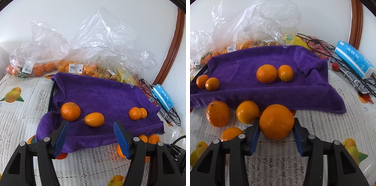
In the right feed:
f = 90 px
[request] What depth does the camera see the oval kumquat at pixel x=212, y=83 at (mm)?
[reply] Around 145 millimetres
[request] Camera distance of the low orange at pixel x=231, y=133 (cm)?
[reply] Around 8.4 centimetres
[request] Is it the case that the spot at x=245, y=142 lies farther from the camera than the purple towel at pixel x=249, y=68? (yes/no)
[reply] No
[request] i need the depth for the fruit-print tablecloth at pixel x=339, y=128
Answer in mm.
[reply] Around 115 millimetres
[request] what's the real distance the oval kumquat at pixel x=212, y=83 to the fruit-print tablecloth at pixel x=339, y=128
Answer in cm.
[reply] Around 26.2 centimetres
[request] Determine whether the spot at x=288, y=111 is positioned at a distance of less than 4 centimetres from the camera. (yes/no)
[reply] No
